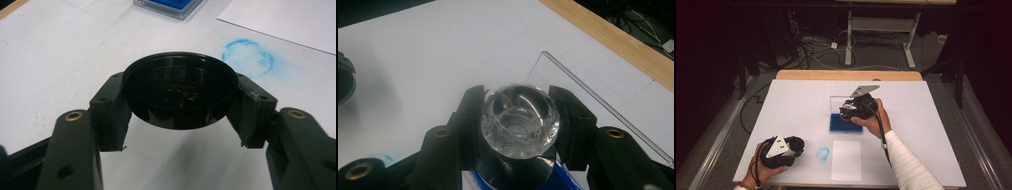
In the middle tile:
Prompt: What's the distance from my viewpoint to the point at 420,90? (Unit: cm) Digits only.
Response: 27.3

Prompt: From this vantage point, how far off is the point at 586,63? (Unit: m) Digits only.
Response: 0.320

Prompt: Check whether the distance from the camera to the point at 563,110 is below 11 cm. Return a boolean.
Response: True

